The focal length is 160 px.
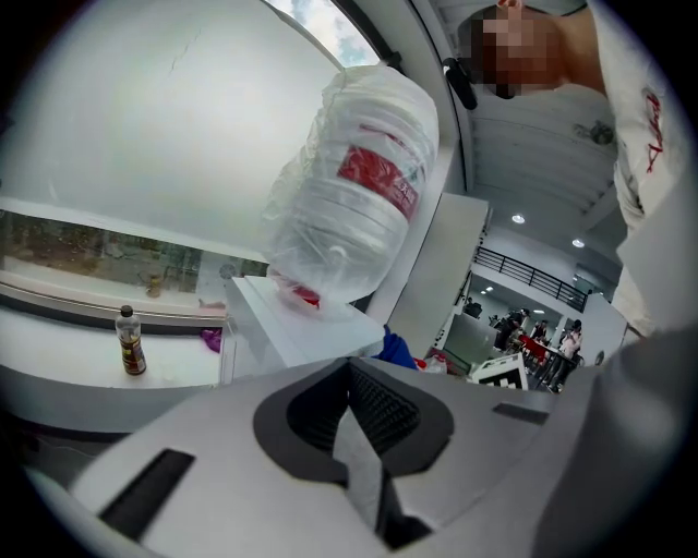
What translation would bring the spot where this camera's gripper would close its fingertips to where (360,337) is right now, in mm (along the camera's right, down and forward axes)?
(12, 53, 178)

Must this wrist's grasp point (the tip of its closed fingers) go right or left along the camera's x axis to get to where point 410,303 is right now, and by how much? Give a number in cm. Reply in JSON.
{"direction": "right", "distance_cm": 50.3}

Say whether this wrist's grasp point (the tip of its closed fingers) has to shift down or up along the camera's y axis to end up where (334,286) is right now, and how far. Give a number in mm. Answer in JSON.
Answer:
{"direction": "up", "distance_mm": 43}

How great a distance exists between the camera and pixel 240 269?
1.015 meters

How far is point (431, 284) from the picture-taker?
4.063ft

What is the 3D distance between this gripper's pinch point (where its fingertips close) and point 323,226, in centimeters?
16.3

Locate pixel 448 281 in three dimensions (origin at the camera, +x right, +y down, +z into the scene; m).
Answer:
(0.768, 0.022, 1.161)

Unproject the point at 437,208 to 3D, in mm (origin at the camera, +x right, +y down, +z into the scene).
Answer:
(774, -616, 1276)

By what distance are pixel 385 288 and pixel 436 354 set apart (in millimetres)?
813

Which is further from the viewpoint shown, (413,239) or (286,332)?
(413,239)

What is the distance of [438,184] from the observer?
4.228ft

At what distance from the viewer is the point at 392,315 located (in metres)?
1.400

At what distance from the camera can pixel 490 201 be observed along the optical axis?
192.4 centimetres

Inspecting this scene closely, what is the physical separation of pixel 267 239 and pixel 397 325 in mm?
1335

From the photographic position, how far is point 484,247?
18.725ft

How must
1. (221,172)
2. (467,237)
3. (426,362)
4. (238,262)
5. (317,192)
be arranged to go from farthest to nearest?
1. (426,362)
2. (467,237)
3. (238,262)
4. (221,172)
5. (317,192)

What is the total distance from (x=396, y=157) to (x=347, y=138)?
7.6 cm

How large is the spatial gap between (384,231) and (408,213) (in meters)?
0.074

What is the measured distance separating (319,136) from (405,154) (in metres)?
0.133

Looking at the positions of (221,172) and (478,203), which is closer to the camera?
(221,172)

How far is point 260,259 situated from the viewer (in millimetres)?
773

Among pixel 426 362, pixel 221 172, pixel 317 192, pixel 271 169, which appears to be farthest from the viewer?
pixel 426 362

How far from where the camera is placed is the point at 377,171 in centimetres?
20.5

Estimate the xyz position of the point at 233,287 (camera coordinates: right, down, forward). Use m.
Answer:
(-0.234, 0.017, 0.295)

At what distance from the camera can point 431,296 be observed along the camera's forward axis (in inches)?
48.29

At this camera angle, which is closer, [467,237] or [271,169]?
[271,169]

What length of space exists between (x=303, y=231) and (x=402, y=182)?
166mm
